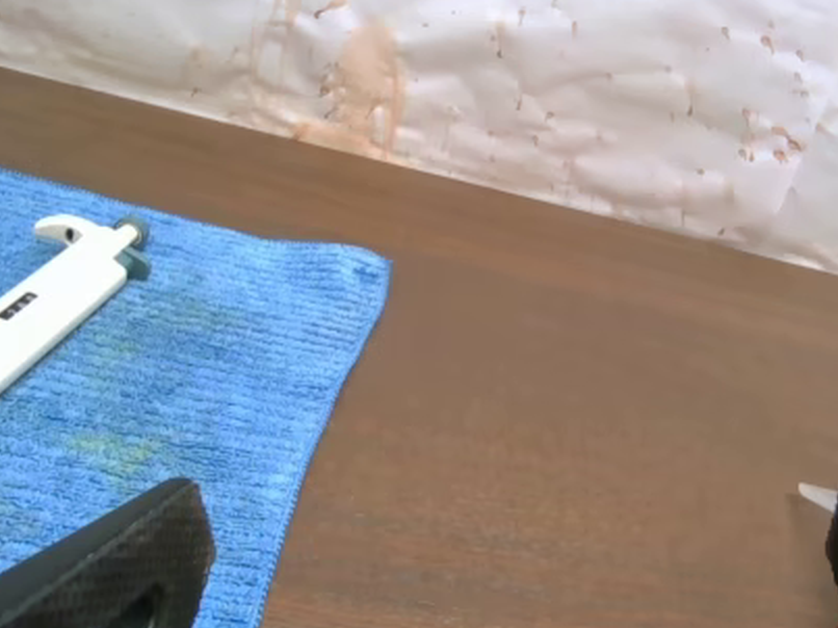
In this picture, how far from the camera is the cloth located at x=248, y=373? 33.7cm.
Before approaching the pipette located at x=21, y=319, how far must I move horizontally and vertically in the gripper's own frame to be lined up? Left 23.2cm, down 8.2cm.
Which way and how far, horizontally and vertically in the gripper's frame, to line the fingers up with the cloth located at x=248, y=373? Left 14.1cm, down 12.2cm.
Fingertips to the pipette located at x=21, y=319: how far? 30.3cm.
